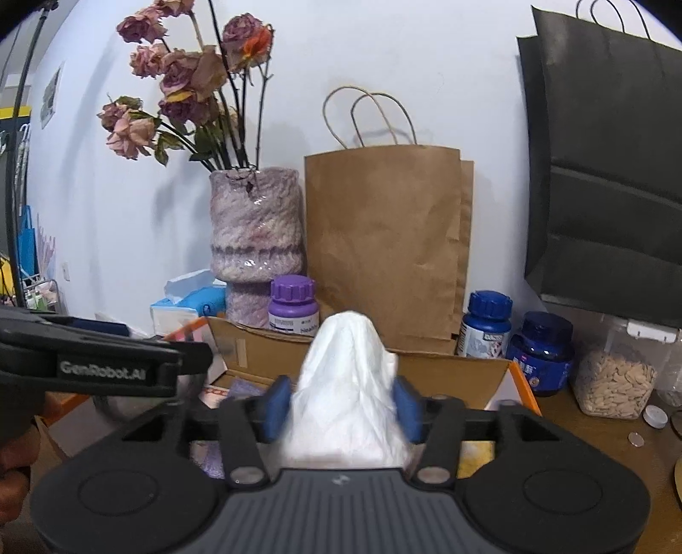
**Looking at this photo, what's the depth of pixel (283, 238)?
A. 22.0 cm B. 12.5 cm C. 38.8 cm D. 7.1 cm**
C

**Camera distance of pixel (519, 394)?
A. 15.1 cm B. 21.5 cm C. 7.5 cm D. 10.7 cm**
B

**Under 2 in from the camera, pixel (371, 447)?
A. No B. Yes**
A

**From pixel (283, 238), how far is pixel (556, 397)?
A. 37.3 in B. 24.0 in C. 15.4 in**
C

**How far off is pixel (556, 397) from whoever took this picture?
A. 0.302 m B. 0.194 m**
A

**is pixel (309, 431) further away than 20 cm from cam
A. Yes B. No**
B

